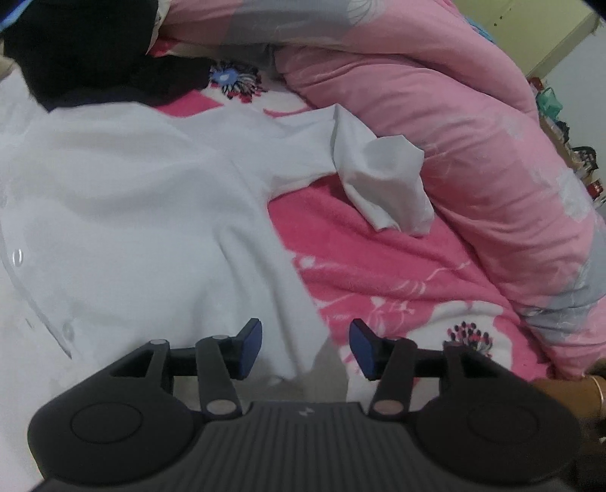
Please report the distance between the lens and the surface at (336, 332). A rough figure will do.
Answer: The estimated depth of the surface at (336, 332) from the camera is 20 cm.
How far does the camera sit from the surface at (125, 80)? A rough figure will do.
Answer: The surface at (125, 80) sits 22 cm from the camera.
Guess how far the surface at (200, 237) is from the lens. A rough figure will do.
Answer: From the lens, the surface at (200, 237) is about 18 cm away.
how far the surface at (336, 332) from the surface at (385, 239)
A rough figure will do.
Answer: The actual distance between the surface at (336, 332) and the surface at (385, 239) is close to 11 cm.
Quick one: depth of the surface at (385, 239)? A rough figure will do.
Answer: The camera sees the surface at (385, 239) at a depth of 27 cm.
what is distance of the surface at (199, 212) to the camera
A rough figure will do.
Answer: Seen from the camera, the surface at (199, 212) lies at a depth of 19 cm.
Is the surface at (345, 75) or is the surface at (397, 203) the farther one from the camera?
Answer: Out of the surface at (345, 75) and the surface at (397, 203), the one further from the camera is the surface at (345, 75).
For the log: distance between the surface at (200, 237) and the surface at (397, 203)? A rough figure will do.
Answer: Measured point to point, the surface at (200, 237) and the surface at (397, 203) are 18 cm apart.
